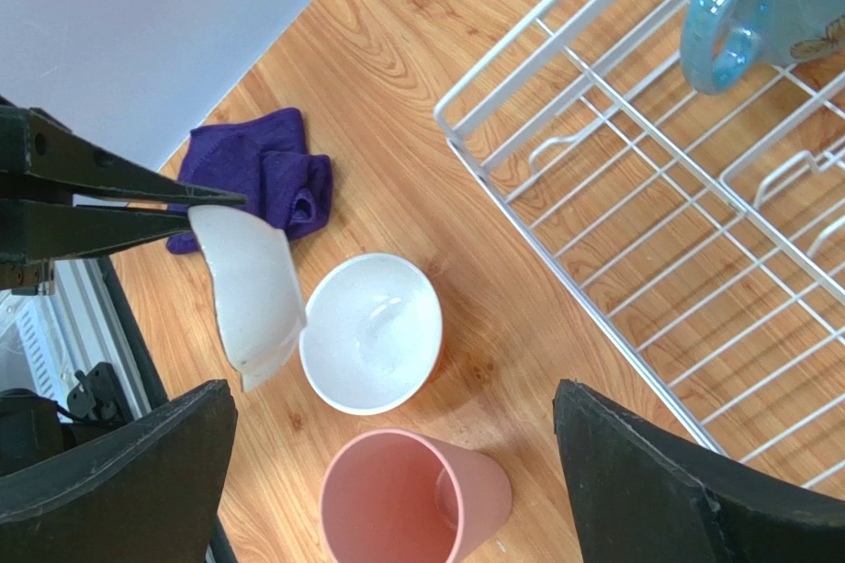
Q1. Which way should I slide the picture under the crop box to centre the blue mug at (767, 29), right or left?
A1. left

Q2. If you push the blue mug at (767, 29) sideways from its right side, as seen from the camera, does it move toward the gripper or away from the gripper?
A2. toward the gripper

